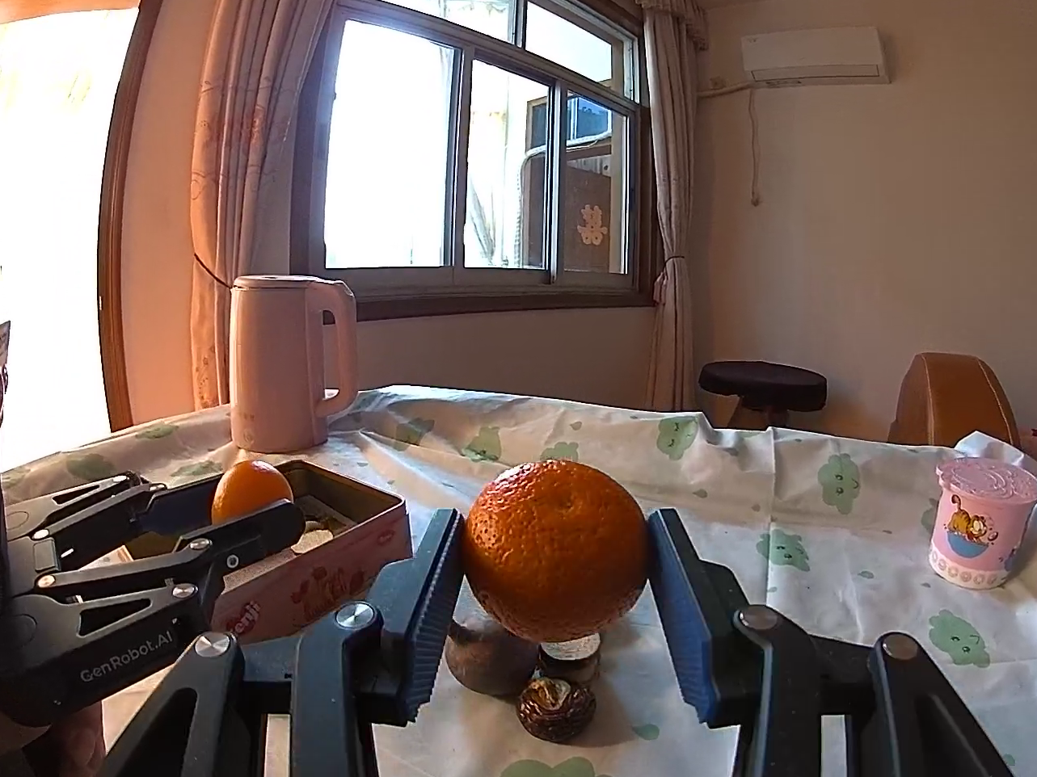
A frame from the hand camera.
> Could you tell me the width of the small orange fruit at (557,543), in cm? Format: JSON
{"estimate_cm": 4.2}
